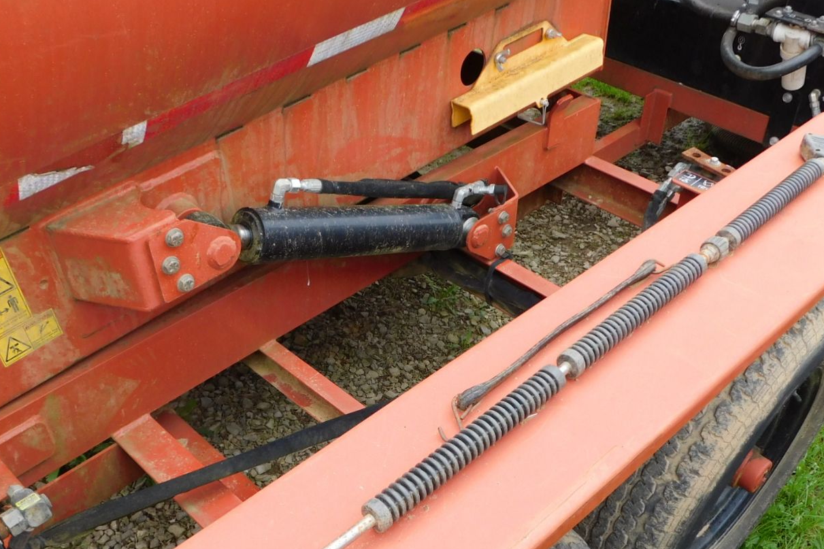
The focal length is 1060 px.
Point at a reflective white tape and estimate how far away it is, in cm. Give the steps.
Pixel: (356, 36)
Edges: (307, 59), (404, 8)
Apparent size = √((404 - 307)² + (59 - 8)²) = 110 px
Physical size ≈ 17.3 cm
Distance = focal length × physical size / apparent size = 1060 × 17.3 / 110 = 166.7 cm
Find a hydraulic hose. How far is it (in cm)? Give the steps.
Pixel: (765, 70)
Edges: (720, 54), (823, 50)
Apparent size = √((823 - 720)² + (54 - 50)²) = 103 px
Physical size ≈ 22.7 cm
Distance = focal length × physical size / apparent size = 1060 × 22.7 / 103 = 233.6 cm
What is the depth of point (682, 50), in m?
2.641
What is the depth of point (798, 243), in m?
1.647
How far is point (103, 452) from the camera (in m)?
1.793
